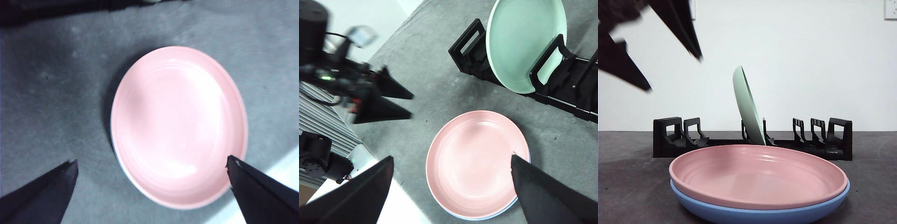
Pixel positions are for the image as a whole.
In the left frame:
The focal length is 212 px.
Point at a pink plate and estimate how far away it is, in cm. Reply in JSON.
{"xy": [179, 125], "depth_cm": 28.9}
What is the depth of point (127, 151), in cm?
25.0
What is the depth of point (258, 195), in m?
0.09
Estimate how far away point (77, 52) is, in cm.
25.9
